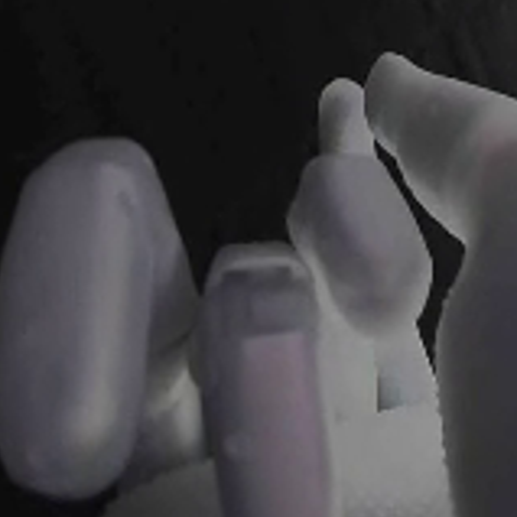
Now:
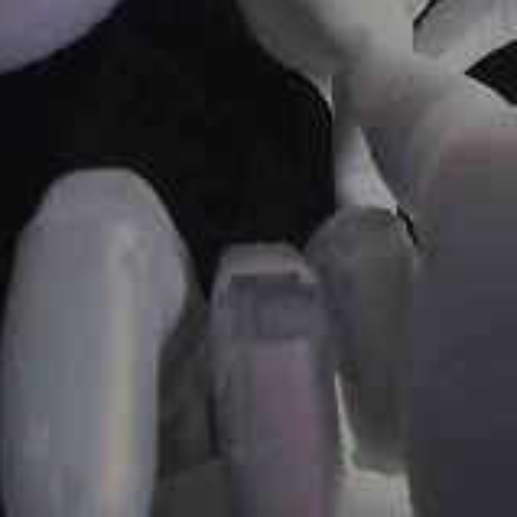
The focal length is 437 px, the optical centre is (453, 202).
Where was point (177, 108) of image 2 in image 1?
out of view
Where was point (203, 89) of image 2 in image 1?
out of view
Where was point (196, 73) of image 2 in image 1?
out of view
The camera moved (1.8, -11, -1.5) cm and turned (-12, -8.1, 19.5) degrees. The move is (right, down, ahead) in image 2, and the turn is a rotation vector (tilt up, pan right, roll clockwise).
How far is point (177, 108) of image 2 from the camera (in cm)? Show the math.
Match in image 1: out of view, so can't triangulate
Depth by eye ~ 49.2 cm
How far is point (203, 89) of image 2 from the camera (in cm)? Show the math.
Match in image 1: out of view, so can't triangulate
Depth by eye ~ 51.6 cm
